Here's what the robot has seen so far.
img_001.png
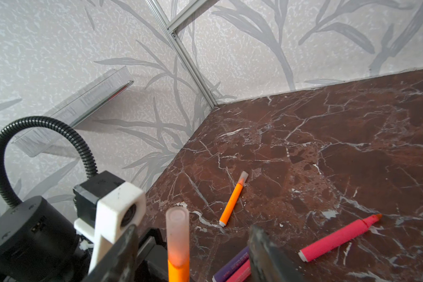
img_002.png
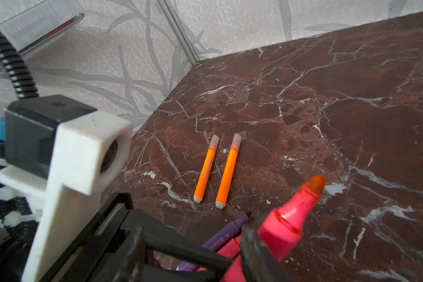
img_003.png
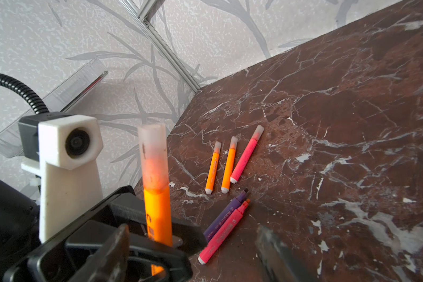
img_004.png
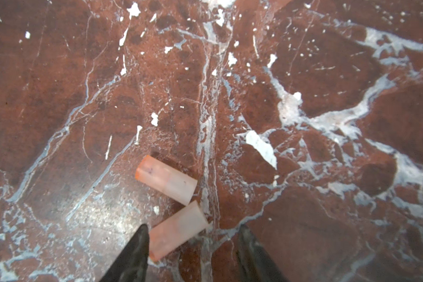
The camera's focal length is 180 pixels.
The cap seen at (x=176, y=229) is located 0.017 meters from the end effector's fingertips.
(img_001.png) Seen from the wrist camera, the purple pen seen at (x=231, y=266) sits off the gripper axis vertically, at 0.248 meters down.
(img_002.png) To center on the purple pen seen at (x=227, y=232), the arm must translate right.
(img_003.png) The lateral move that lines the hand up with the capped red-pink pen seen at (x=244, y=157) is 0.114 meters right.
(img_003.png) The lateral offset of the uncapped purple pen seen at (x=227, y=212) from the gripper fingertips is 0.066 meters right.
